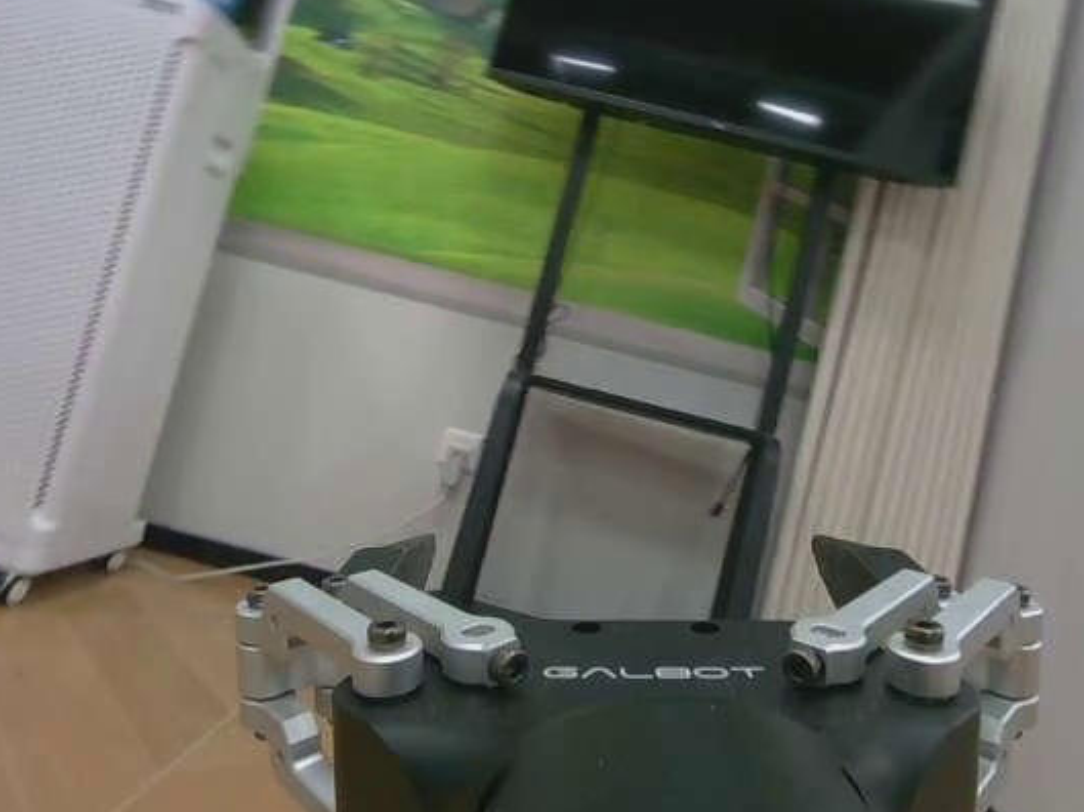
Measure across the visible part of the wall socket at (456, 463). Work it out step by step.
Physical size ~ 13.0 cm
Opposite edges: (450, 489), (464, 431)
Size in the image = sqrt((464 - 450)**2 + (489 - 431)**2) = 60 px
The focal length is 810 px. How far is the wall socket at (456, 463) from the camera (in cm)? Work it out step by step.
Distance = focal length * physical size / size in the image = 810 * 13.0 / 60 = 175.5 cm
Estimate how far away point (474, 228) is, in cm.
182.0
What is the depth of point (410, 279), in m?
1.813
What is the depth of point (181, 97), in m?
1.359
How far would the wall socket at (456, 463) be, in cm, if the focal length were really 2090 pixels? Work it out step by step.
Distance = focal length * physical size / size in the image = 2090 * 13.0 / 60 = 452.8 cm
